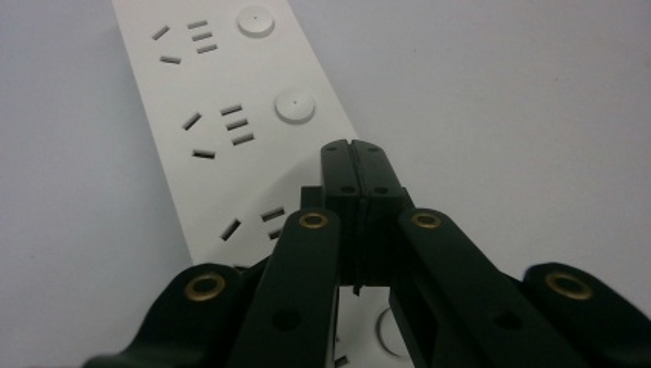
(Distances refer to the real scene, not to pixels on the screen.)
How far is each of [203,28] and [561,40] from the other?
0.200 meters

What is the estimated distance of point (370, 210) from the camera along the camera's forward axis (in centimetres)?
8.2

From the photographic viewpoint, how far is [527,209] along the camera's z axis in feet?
0.507

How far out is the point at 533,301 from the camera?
6.0 cm

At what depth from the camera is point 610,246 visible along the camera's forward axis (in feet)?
0.498

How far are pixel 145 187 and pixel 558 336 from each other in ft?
0.474

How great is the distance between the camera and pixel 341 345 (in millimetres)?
100

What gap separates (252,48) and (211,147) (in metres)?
0.046

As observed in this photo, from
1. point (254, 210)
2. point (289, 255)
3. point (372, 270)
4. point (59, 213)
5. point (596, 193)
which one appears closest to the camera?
point (289, 255)

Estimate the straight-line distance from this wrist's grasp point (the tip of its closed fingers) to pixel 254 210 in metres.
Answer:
0.032

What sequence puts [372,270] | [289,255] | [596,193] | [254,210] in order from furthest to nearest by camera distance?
1. [596,193]
2. [254,210]
3. [372,270]
4. [289,255]

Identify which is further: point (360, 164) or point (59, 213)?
point (59, 213)

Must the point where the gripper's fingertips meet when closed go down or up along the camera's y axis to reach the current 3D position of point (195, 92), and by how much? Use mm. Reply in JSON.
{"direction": "up", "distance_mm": 29}

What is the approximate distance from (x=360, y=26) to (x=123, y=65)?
4.84 inches

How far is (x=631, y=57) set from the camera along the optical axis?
7.69 inches

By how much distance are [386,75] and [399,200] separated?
0.111 metres

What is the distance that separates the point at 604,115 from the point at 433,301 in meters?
0.185

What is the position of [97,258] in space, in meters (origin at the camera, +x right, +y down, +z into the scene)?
(-0.089, 0.029, 0.129)

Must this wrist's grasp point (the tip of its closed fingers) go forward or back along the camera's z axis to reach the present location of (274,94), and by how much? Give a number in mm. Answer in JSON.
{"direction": "forward", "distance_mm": 19}

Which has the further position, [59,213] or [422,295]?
[59,213]

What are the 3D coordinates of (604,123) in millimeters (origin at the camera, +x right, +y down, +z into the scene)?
(149, -33, 176)

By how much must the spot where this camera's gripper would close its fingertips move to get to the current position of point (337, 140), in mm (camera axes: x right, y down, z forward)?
(-1, -11, 13)

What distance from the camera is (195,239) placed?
0.345 ft

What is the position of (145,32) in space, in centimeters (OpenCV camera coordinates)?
(-7.1, -5.9, 13.0)

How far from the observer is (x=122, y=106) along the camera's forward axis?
5.98 inches

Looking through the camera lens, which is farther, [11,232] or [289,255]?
[11,232]

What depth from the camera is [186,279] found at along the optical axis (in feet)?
0.204
